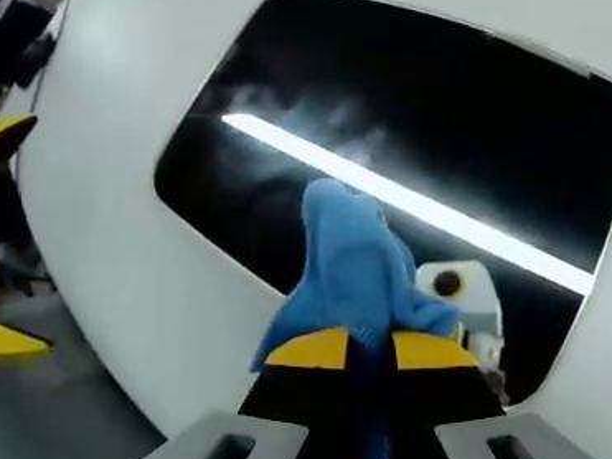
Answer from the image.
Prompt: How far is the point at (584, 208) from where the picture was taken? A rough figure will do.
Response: about 110 millimetres

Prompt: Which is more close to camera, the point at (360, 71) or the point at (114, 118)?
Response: the point at (360, 71)

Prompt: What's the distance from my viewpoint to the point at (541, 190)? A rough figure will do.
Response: about 119 millimetres

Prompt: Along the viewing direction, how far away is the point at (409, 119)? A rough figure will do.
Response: about 146 millimetres

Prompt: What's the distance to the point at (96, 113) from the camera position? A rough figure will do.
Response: about 258 millimetres

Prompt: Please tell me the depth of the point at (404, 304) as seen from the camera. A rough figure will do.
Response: about 110 millimetres

